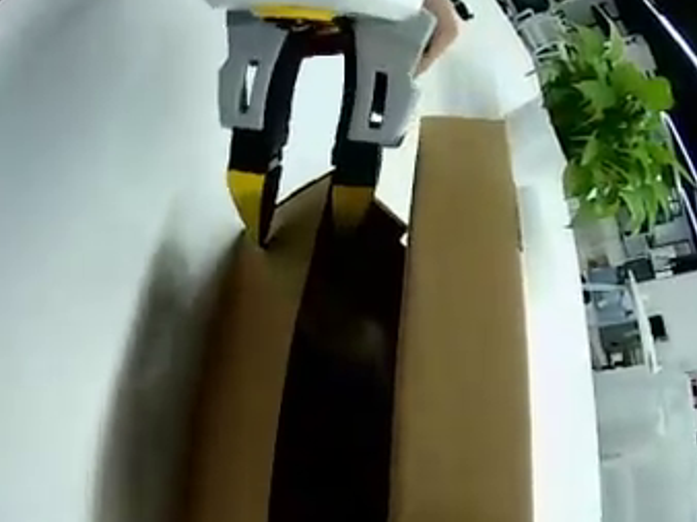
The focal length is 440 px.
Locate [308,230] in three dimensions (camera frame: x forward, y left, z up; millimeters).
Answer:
(222, 21, 16)

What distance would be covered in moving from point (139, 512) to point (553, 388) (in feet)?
2.24

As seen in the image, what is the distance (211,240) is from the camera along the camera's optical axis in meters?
0.27

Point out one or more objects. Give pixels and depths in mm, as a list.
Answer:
- green plant (615,118): 545 mm
- cardboard panel (458,355): 133 mm

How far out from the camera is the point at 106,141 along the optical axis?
230 millimetres

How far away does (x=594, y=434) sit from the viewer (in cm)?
82.7

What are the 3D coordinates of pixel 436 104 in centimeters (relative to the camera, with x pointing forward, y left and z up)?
(60.6, -11.6, 23.5)

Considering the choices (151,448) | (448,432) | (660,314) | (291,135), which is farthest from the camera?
(660,314)

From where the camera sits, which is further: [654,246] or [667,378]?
[654,246]

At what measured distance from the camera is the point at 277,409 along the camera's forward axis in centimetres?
16.5

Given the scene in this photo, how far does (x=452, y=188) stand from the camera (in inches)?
7.05

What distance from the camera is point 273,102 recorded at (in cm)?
20.2

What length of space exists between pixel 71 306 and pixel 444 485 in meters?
0.19

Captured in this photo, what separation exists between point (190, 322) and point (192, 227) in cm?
6.0

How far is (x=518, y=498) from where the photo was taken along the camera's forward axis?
103 millimetres

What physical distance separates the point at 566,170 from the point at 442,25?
51.2cm

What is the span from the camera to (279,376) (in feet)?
0.57

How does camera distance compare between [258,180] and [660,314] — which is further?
[660,314]
